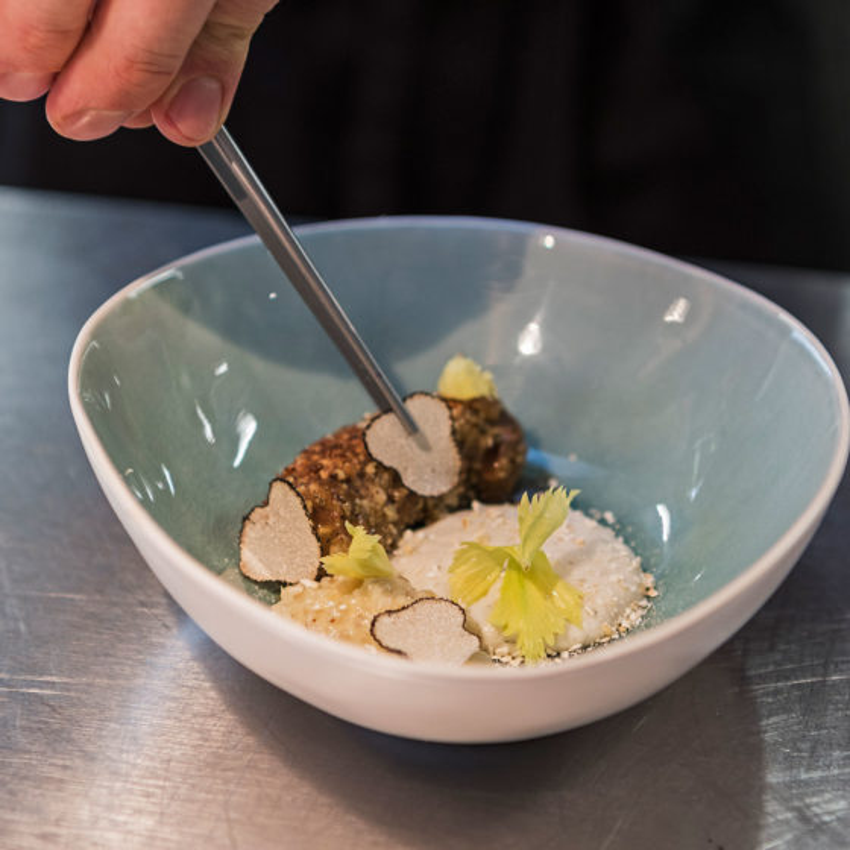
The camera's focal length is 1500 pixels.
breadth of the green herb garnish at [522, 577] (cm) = 2.9
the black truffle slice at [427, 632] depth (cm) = 31.5
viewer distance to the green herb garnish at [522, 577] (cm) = 33.4
